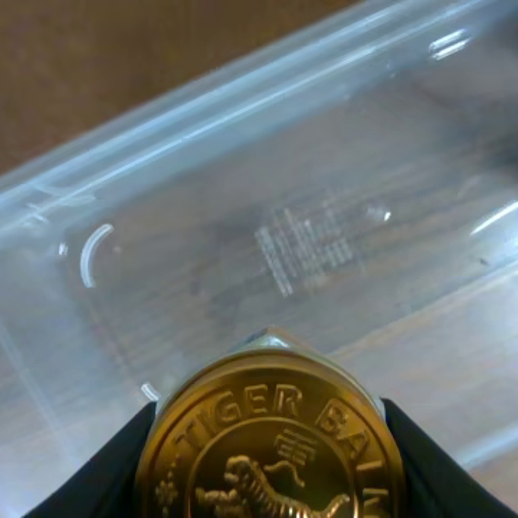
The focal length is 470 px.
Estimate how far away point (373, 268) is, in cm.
23.8
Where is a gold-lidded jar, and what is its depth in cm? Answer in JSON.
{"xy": [271, 446], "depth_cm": 7.1}
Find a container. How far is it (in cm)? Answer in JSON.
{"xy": [312, 199], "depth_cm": 23.2}
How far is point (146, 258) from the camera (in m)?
0.230
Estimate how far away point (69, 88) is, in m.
0.218
